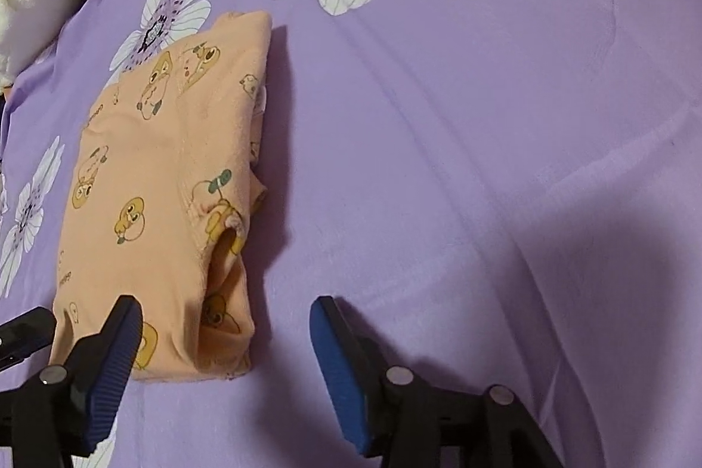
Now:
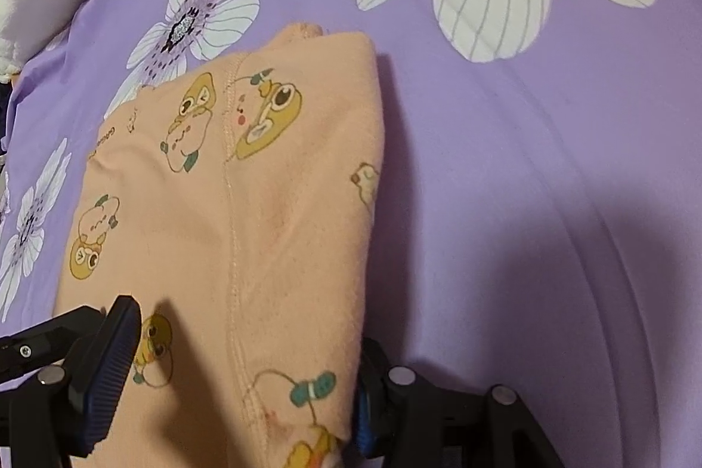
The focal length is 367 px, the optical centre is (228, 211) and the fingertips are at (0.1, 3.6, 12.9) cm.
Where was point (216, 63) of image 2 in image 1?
[174, 44]
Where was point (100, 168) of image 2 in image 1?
[93, 133]
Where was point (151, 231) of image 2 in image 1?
[132, 152]
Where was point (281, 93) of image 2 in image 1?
[209, 52]
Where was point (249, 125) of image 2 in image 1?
[190, 75]
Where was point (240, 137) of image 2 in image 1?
[185, 82]
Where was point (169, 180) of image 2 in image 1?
[143, 124]
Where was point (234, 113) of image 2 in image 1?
[183, 70]
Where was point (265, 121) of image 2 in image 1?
[199, 70]
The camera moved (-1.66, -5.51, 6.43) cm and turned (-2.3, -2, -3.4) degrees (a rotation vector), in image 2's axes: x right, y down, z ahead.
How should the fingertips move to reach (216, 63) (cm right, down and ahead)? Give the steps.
In image 1: (174, 44)
Lens distortion: too large to triangulate
Depth: about 16.2 cm
Right of the camera: about -0.6 cm
Down from the camera: about -6.9 cm
Offset = (right, down, depth) - fingertips = (-0.6, -6.9, 16.2) - (0.1, 3.6, 12.9) = (-0.7, -10.5, 3.3) cm
Would the fingertips close on that exact spot? no
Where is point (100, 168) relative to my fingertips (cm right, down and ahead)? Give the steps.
In image 1: (93, 133)
Lens distortion: too large to triangulate
Depth: about 21.8 cm
Right of the camera: about -8.0 cm
Down from the camera: about -2.7 cm
Offset = (right, down, depth) - fingertips = (-8.0, -2.7, 21.8) - (0.1, 3.6, 12.9) = (-8.1, -6.3, 8.9) cm
Would the fingertips close on that exact spot? no
